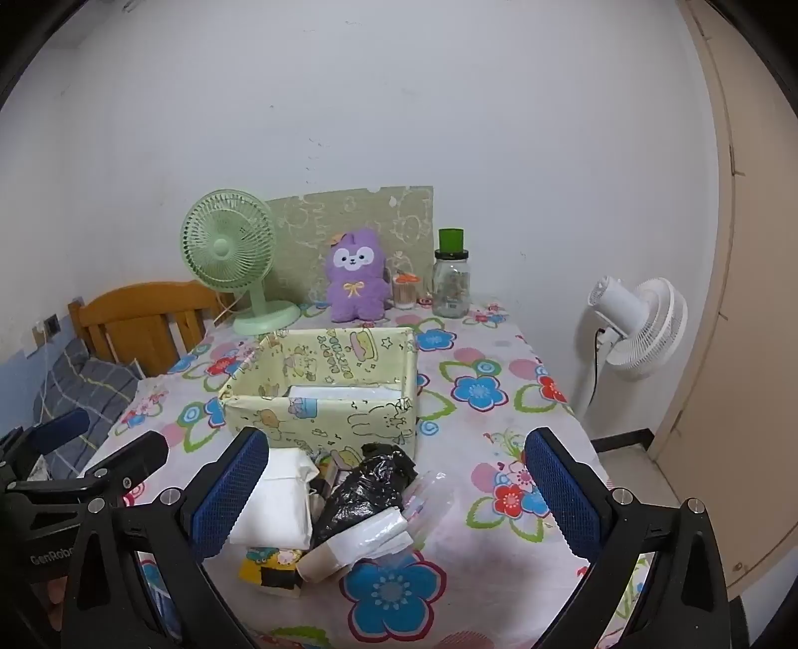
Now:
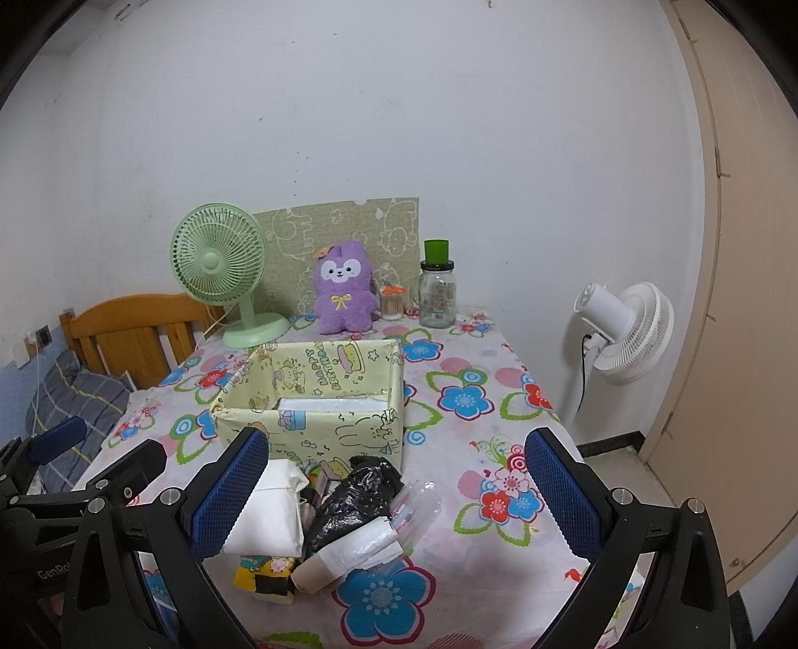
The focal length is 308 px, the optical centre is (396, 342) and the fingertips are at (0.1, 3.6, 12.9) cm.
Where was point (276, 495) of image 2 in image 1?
[285, 486]
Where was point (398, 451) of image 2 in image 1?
[411, 441]
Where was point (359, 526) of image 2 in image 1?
[370, 516]
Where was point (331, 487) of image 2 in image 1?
[341, 477]
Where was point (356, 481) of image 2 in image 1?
[368, 470]
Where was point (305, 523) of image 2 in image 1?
[314, 514]
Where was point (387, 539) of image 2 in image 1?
[397, 528]
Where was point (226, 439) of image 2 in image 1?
[234, 427]
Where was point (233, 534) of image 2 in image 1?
[237, 529]
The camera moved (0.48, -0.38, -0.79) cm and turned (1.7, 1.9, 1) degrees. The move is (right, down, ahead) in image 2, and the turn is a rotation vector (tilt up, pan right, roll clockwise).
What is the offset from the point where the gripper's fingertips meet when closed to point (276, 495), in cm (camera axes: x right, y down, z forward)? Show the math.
In image 1: (285, 486)
Lens distortion: too large to triangulate
Depth ~ 22.5 cm
Right of the camera ~ -10.3 cm
Down from the camera ~ 13.1 cm
From the fingertips = (right, down, depth) - fingertips = (-10.3, 13.1, 22.5) - (0.1, 3.6, 12.9) = (-10.4, 9.5, 9.6) cm
Is that point where the fingertips would close? no
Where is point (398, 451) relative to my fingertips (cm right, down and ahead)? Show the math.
In image 1: (411, 441)
Lens distortion: small
With the camera's turn undone = (411, 441) rotated by (-1.7, -1.9, -1) degrees = (403, 451)
Disparity in x = 403 - 398 = 5 px, too small to triangulate
Depth ~ 28.9 cm
Right of the camera ~ 0.2 cm
Down from the camera ~ 10.7 cm
From the fingertips = (right, down, depth) - fingertips = (0.2, 10.7, 28.9) - (0.1, 3.6, 12.9) = (0.1, 7.1, 16.0) cm
Is that point where the fingertips would close? no
